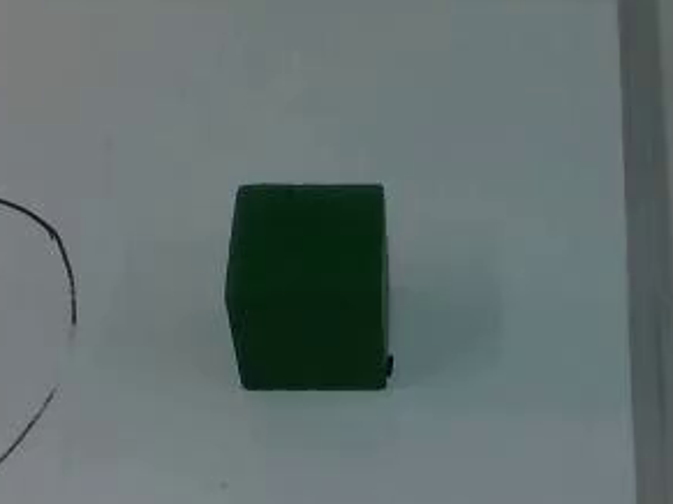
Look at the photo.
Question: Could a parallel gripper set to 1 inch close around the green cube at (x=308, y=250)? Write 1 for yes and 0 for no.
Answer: 0

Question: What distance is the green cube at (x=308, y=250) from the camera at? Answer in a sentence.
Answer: Seen from the camera, the green cube at (x=308, y=250) lies at a depth of 17.3 inches.

